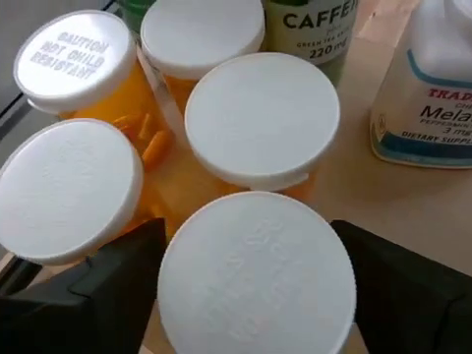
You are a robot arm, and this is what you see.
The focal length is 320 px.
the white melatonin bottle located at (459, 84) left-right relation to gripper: Right
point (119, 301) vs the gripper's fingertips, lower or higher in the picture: Lower
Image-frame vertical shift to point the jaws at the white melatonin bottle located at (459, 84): Up
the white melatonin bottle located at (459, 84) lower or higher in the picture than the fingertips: Higher
